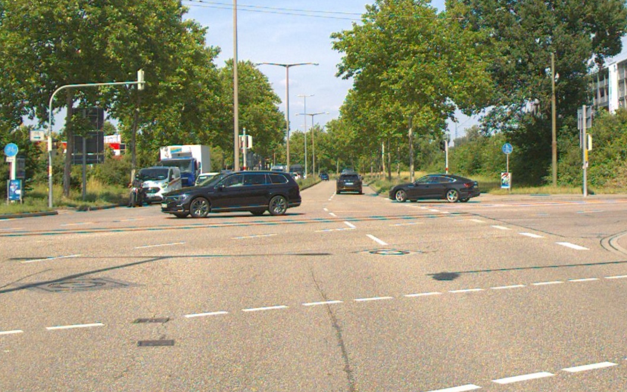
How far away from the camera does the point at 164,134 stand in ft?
249

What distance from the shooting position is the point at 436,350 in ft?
26.2

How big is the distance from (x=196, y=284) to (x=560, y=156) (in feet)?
172

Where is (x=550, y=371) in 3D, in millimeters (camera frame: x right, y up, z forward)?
(1748, -1234, 7048)

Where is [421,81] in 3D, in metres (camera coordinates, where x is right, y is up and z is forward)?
(6.30, 6.38, 55.62)

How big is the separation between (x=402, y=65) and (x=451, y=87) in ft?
10.4

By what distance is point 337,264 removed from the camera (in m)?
14.7

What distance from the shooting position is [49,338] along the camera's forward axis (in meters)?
8.69

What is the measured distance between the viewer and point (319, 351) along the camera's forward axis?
7.93 metres

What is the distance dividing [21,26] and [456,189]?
22.4 m

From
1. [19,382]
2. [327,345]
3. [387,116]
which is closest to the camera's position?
[19,382]

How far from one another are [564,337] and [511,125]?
5663cm

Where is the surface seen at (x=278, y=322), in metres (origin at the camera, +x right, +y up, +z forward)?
(-0.34, -1.16, 9.42)

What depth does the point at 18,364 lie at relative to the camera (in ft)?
24.7

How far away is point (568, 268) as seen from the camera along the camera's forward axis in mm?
13879

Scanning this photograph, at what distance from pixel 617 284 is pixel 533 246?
583cm

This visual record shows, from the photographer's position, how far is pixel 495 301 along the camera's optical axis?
1071 centimetres

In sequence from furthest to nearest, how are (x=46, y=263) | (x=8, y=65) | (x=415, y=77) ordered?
(x=415, y=77), (x=8, y=65), (x=46, y=263)

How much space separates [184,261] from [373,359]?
26.7 feet

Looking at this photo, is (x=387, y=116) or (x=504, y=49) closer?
(x=504, y=49)

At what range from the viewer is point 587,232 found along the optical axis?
2154 cm

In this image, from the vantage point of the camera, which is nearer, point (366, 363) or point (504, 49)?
point (366, 363)

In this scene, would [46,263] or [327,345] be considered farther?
[46,263]
